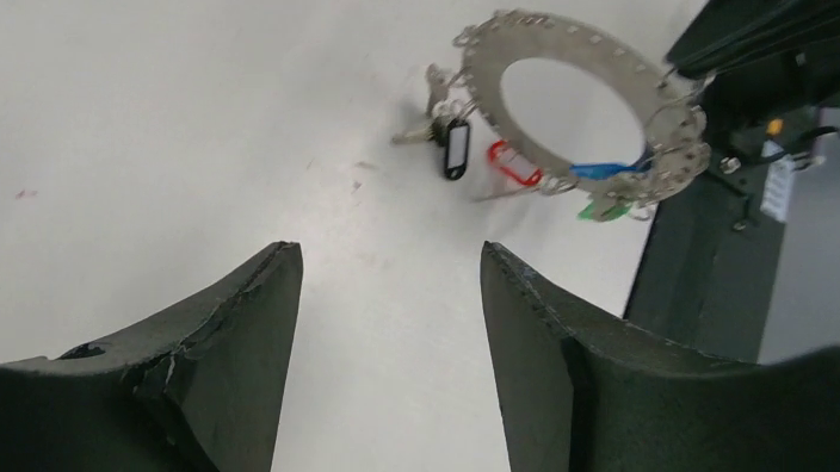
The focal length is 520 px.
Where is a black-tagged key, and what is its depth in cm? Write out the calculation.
Pixel: (456, 132)
Edges: (456, 119), (456, 179)
Size in the image = 179 - 119 = 60 px
True size: about 4.4 cm
Distance from the camera = focal length * true size / size in the image = 520 * 4.4 / 60 = 38.1 cm
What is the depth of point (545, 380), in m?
0.086
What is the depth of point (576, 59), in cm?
25.3
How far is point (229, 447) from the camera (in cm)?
8.8
